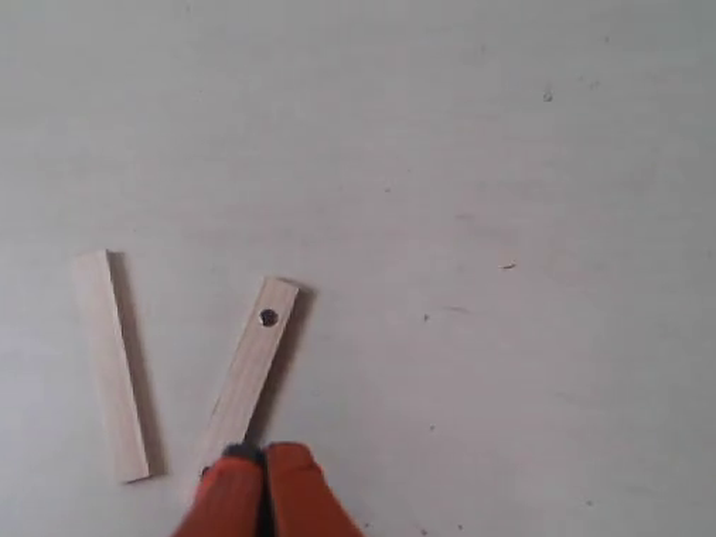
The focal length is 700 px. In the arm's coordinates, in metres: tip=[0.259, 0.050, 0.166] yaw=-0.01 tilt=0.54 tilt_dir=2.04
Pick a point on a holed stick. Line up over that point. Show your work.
Holed stick: at (251, 370)
Spot straight below the gripper: (371, 434)
Gap right in the image ≈ -0.053 m
Gap up in the image ≈ 0.025 m
Image right, in the arm's axes = (cos(yaw), sin(yaw)) = (cos(-0.01), sin(-0.01)) = (1.000, -0.010)
Image up, in the arm's axes = (-sin(yaw), cos(yaw)) = (0.010, 1.000)
Move = gap right × image right + gap up × image up = -0.053 × (1.000, -0.010) + 0.025 × (0.010, 1.000) = (-0.053, 0.026) m
Goal = tip + move = (0.259, 0.050) + (-0.053, 0.026) = (0.206, 0.076) m
Length of the move = √((-0.053)² + 0.026²) = 0.059 m
Lined up before moving (within 0.02 m)? 0.059 ≥ 0.02, so no
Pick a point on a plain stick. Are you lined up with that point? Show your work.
Plain stick: at (112, 362)
Spot straight below the gripper: (371, 434)
Gap right in the image ≈ -0.121 m
Gap up in the image ≈ 0.029 m
Image right, in the arm's axes = (cos(yaw), sin(yaw)) = (cos(-0.01), sin(-0.01)) = (1.000, -0.010)
Image up, in the arm's axes = (-sin(yaw), cos(yaw)) = (0.010, 1.000)
Move = gap right × image right + gap up × image up = -0.121 × (1.000, -0.010) + 0.029 × (0.010, 1.000) = (-0.121, 0.030) m
Goal = tip + move = (0.259, 0.050) + (-0.121, 0.030) = (0.138, 0.080) m
Length of the move = √((-0.121)² + 0.030²) = 0.125 m
Lined up (within 0.02 m)? 0.125 ≥ 0.02, so no
